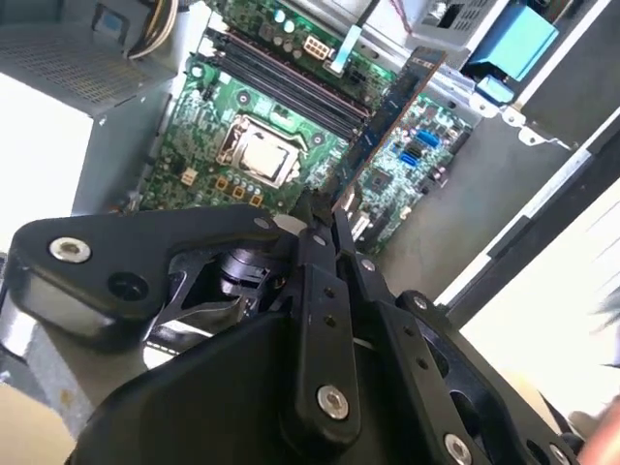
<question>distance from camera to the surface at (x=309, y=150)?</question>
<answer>36.0 cm.</answer>
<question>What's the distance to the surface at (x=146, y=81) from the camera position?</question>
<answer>28.6 cm.</answer>
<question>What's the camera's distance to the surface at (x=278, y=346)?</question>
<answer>7.9 cm.</answer>
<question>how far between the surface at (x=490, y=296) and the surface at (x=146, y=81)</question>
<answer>28.8 cm.</answer>
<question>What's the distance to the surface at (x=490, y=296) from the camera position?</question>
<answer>24.7 cm.</answer>
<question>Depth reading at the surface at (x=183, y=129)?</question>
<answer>35.1 cm.</answer>
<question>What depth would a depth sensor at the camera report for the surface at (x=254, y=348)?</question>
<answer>7.5 cm.</answer>
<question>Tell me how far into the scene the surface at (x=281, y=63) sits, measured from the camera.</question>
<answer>30.2 cm.</answer>
